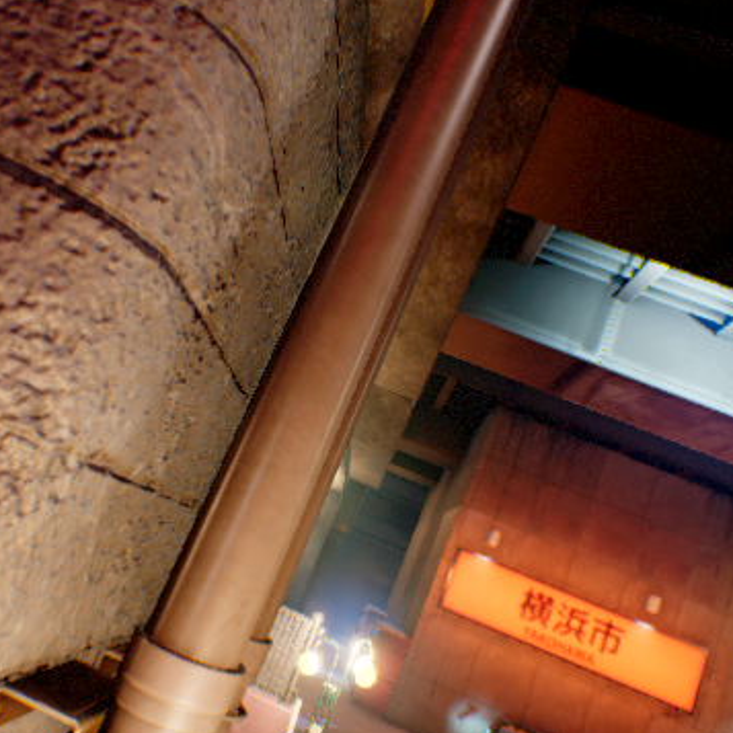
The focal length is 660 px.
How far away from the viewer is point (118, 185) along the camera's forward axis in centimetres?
111

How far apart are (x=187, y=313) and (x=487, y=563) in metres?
17.1

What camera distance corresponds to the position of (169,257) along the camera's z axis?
1.21 meters

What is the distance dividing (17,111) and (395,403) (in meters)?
17.2

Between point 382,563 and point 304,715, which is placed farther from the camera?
point 382,563

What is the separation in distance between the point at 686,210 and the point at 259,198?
656cm

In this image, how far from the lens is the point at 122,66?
113 centimetres

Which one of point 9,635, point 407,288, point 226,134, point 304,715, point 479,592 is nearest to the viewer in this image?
point 9,635

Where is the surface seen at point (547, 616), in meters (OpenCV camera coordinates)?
(4.64, 6.53, 16.91)

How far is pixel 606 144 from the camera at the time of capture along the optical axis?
21.5 feet

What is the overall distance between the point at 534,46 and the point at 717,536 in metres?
16.9

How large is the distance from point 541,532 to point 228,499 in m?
17.7

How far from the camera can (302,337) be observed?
1.41 metres

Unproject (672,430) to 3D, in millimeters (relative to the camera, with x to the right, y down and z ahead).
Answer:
(5640, 1216, 12394)

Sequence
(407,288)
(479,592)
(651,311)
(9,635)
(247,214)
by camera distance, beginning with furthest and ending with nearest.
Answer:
(479,592), (651,311), (407,288), (247,214), (9,635)

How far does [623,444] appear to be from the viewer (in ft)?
61.3

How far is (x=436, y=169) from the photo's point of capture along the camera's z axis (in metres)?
1.58

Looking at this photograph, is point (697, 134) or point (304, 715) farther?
point (304, 715)

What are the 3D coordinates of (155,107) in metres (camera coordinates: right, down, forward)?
(-0.37, -0.45, 1.15)

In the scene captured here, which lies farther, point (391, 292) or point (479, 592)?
point (479, 592)

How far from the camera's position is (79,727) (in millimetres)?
1105

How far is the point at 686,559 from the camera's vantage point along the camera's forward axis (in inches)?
696

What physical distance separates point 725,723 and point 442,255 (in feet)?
51.4
